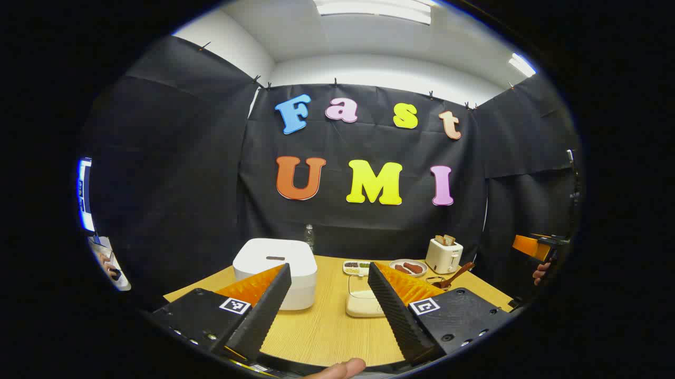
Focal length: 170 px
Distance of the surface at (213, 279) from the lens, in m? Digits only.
0.411
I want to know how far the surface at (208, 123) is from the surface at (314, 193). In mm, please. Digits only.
806
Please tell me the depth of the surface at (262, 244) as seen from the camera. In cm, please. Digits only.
50.4
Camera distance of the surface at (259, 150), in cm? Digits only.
97.2
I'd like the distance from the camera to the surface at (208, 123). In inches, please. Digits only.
26.3
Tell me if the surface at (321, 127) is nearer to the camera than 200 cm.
yes
